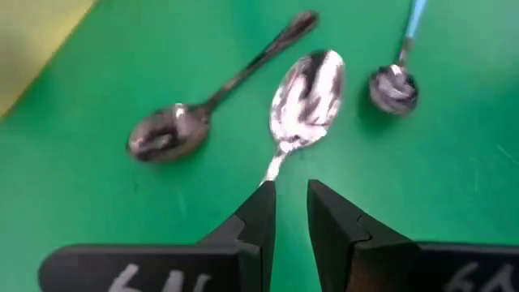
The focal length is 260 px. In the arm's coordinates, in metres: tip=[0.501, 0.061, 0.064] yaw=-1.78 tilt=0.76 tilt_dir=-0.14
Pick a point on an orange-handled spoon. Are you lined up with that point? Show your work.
Orange-handled spoon: pixel (304, 97)
Where the gripper would land, going straight down: (284, 214)
Offset right in the picture: about 0.014 m
Offset up in the picture: about 0.065 m
Picture right, in the arm's axes = (cos(yaw), sin(yaw)) = (cos(-1.78), sin(-1.78)) = (-0.208, -0.978)
Picture up, in the arm's axes = (-sin(yaw), cos(yaw)) = (0.978, -0.208)
Move = offset right * picture right + offset up * picture up = 0.014 * (-0.208, -0.978) + 0.065 * (0.978, -0.208) = (0.061, -0.027) m
New position = tip + move = (0.501, 0.061) + (0.061, -0.027) = (0.562, 0.034) m
Distance to move = sqrt(0.061^2 + (-0.027)^2) = 0.067 m
Lined up (within 0.02 m)? 0.067 >= 0.02, so no
